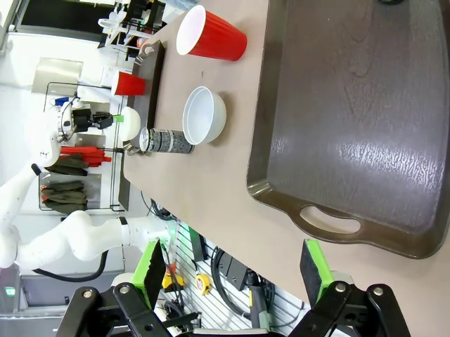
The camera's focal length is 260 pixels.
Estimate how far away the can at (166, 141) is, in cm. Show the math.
Physical size ≈ 4.7 cm
Edge pixels: (166, 152), (167, 130)
Size in the image = √((167 − 166)² + (152 − 130)²) = 22 px
Distance = focal length × physical size / size in the image = 260 × 4.7 / 22 = 55.5 cm
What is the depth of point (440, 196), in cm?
19.2
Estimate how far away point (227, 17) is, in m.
0.491
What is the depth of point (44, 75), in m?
2.971
